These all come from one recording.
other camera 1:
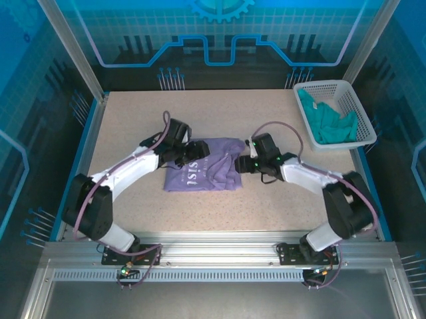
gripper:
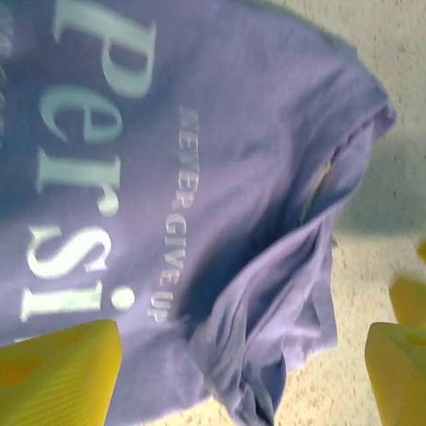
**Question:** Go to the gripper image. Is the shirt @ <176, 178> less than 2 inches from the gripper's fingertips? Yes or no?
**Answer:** no

